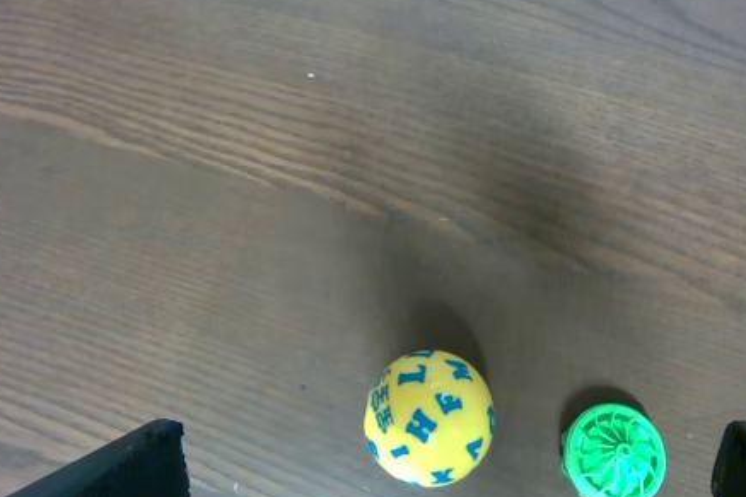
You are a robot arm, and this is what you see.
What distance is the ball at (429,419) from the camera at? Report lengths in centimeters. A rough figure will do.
25 cm.

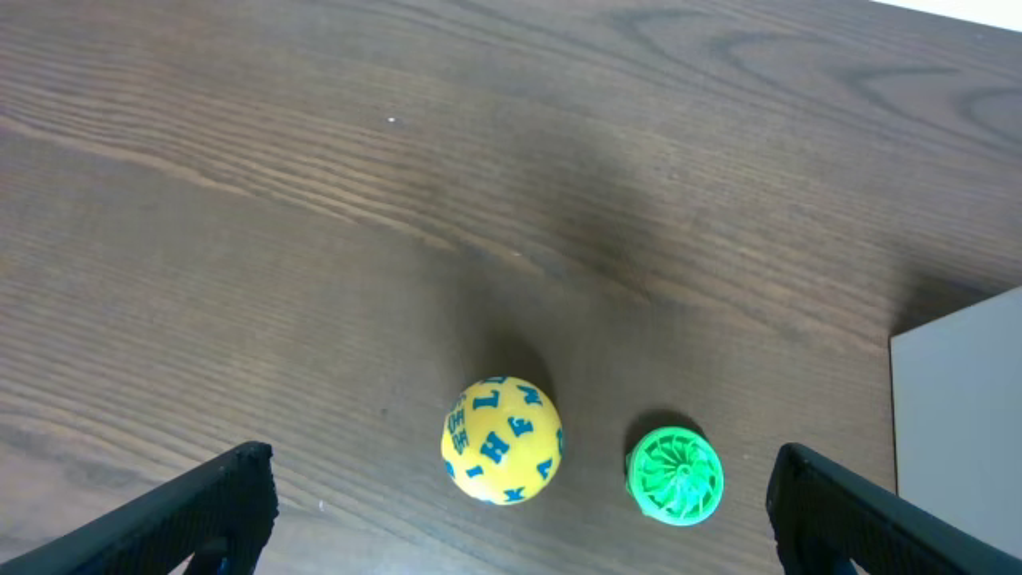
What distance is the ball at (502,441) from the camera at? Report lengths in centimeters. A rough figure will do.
25 cm.

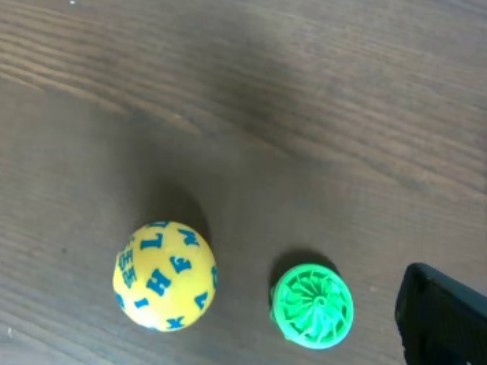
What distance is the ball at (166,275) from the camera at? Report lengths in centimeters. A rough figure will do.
25 cm.

